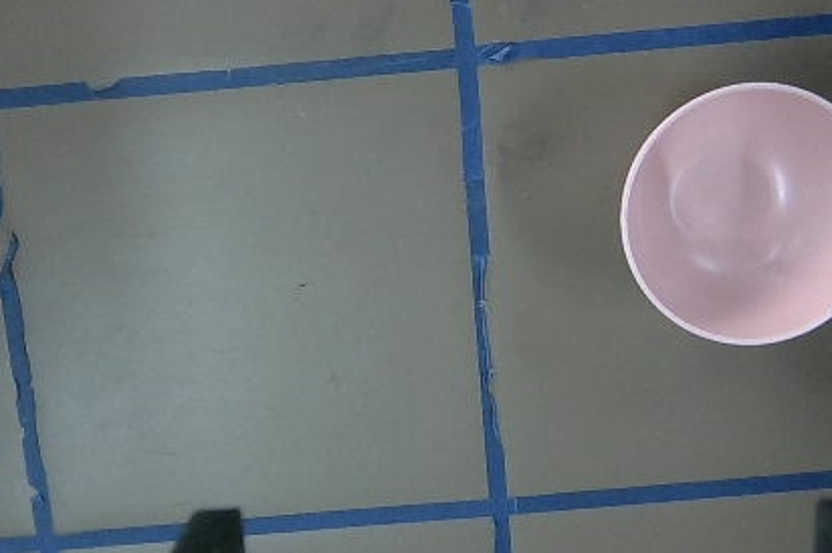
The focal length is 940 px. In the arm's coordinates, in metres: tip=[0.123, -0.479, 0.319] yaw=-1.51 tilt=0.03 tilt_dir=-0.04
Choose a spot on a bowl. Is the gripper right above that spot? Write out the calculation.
Bowl: at (754, 200)
Going straight down, the gripper lands at: (481, 255)
Offset right in the image ≈ 0.137 m
Offset up in the image ≈ 0.026 m
Image right, in the arm's axes = (cos(yaw), sin(yaw)) = (cos(-1.51), sin(-1.51)) = (0.061, -0.998)
Image up, in the arm's axes = (-sin(yaw), cos(yaw)) = (0.998, 0.061)
Move = offset right · image right + offset up · image up = 0.137 · (0.061, -0.998) + 0.026 · (0.998, 0.061) = (0.034, -0.135) m
Target = tip + move = (0.123, -0.479) + (0.034, -0.135) = (0.157, -0.614) m
Distance to move = √(0.034² + (-0.135)²) = 0.139 m
Lined up (within 0.02 m)? 0.139 ≥ 0.02, so no
